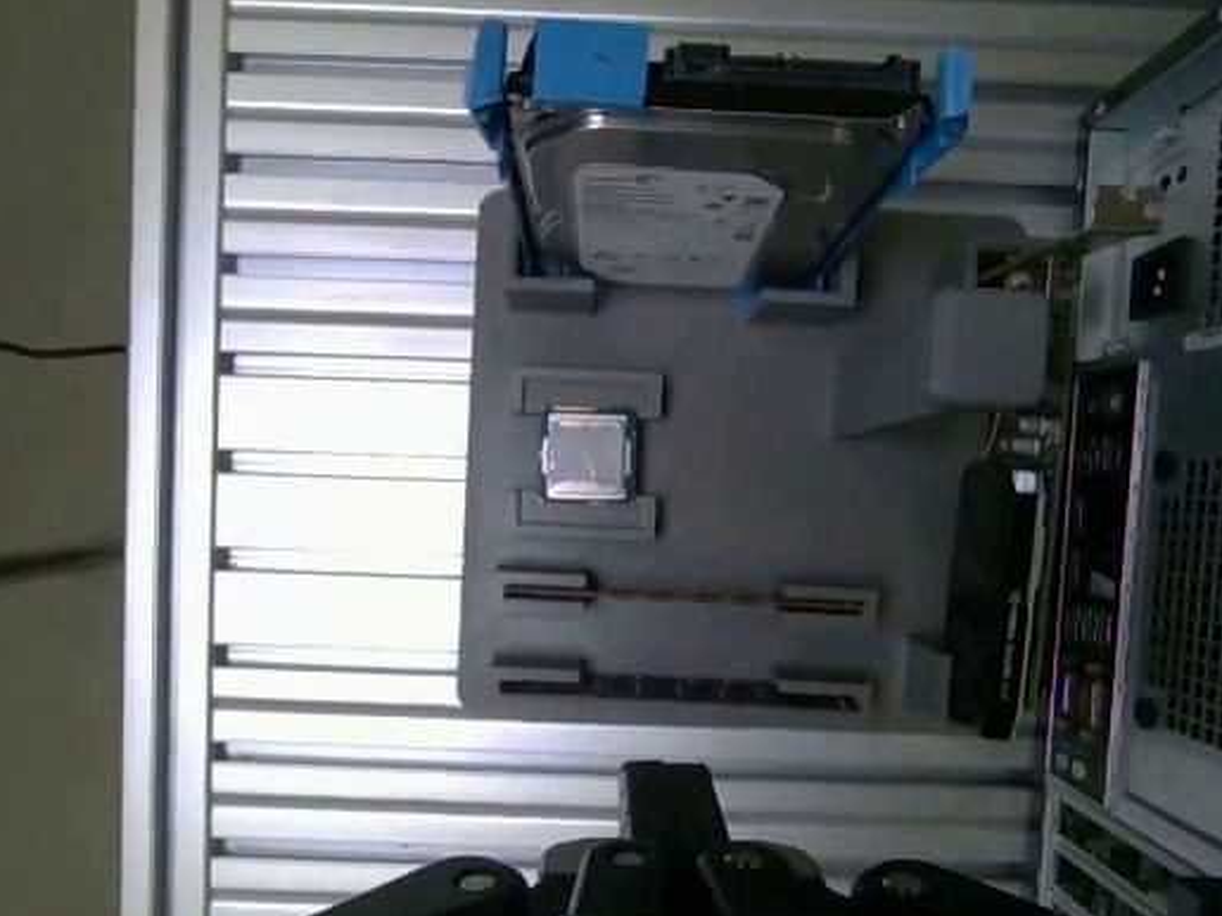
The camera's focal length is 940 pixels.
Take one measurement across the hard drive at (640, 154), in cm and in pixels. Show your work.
Real span ~ 11.1 cm
Edge pixels: (489, 143), (917, 176)
Span in the image = sqrt((917 - 489)**2 + (176 - 143)**2) = 429 px
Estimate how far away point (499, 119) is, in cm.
22.9
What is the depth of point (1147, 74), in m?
0.325
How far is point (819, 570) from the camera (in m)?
0.369
